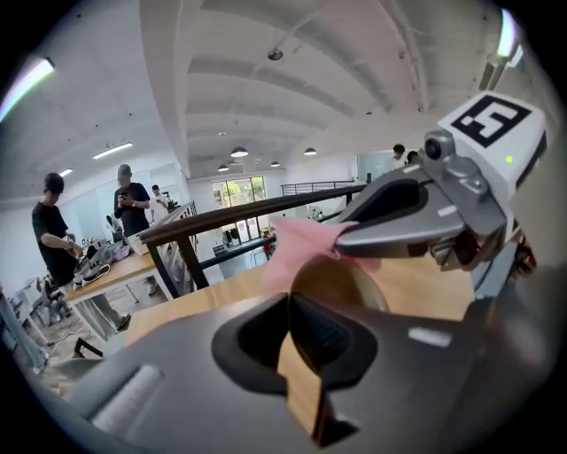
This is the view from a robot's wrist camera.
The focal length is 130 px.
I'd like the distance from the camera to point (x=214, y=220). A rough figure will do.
2 feet
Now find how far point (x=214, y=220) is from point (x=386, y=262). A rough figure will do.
3 feet
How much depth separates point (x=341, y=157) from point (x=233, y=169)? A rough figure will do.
3 feet
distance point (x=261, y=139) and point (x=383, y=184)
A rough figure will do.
24 feet
